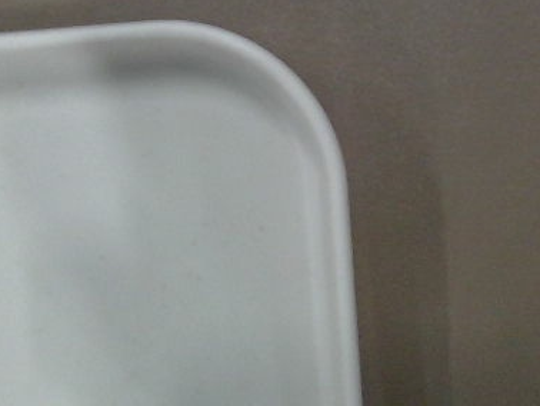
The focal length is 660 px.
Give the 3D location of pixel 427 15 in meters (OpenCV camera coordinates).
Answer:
(0.032, -0.038, 0.130)

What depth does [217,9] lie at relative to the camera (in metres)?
0.135

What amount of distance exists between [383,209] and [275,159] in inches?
1.00

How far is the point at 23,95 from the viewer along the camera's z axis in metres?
0.142

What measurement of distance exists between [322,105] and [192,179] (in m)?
0.032

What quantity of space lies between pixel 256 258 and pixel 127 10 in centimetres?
5.9

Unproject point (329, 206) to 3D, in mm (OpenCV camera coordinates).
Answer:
(12, 1, 137)

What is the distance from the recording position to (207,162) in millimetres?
141

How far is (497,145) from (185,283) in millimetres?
73

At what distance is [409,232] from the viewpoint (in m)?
0.140

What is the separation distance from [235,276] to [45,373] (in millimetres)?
48

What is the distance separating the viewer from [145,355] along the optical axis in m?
0.150

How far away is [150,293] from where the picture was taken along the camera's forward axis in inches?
5.81

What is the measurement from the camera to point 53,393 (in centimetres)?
15.4

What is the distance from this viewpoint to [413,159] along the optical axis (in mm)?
137

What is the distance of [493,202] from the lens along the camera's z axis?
0.137m

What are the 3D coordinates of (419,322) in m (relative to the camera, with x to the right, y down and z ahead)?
(0.032, 0.026, 0.144)
